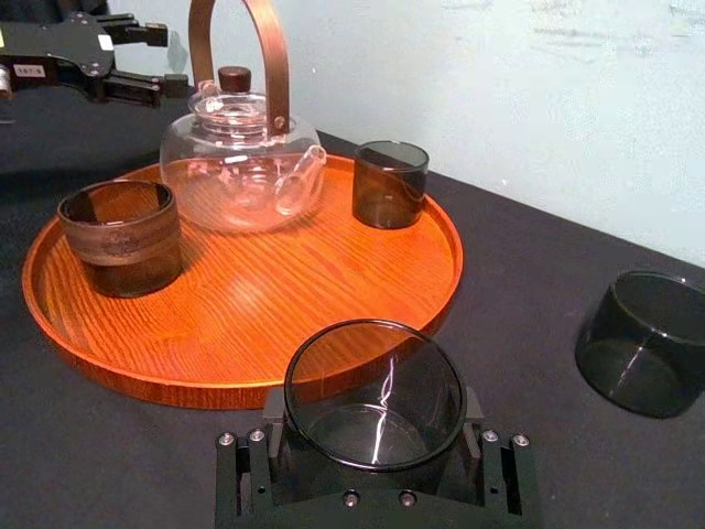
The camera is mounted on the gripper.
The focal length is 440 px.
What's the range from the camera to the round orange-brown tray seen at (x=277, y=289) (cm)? Estimated at 31.2 centimeters.
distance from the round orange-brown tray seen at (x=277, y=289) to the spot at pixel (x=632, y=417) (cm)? Close to 23.5 centimeters.
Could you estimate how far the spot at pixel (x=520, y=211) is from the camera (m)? It's roughly 0.446 meters from the lens.
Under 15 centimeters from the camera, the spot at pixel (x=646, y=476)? No.
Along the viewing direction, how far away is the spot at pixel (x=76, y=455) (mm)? 207 millimeters from the camera.
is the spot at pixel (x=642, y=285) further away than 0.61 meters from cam No.
